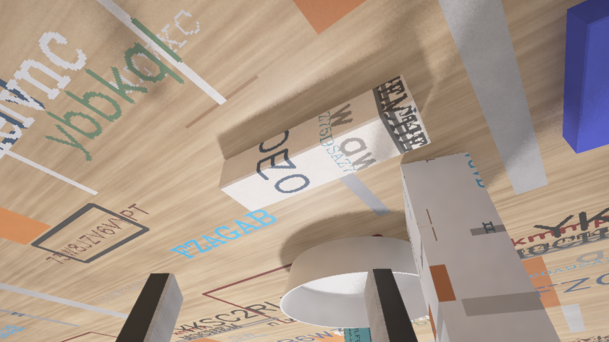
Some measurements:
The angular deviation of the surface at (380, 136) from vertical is 90°.
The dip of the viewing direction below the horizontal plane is 41°.
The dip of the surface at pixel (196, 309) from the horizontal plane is 0°.
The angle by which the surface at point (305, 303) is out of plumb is 16°.
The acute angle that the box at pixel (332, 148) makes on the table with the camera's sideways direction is 32°.
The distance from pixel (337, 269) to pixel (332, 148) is 9.4 centimetres.
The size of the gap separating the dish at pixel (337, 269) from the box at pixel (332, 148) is 6.5 centimetres.
